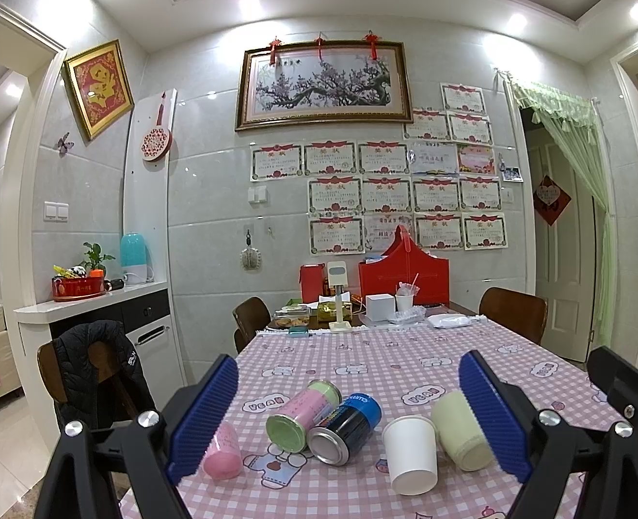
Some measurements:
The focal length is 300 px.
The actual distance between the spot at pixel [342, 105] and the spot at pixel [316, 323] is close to 115cm.
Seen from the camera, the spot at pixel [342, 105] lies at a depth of 146cm.
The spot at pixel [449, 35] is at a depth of 141cm.
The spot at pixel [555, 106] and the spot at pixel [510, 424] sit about 228cm from each other.
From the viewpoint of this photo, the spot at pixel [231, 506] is 25cm away.
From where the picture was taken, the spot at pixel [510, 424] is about 7cm away.
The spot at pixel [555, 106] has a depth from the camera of 135cm.
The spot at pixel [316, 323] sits 107cm from the camera.
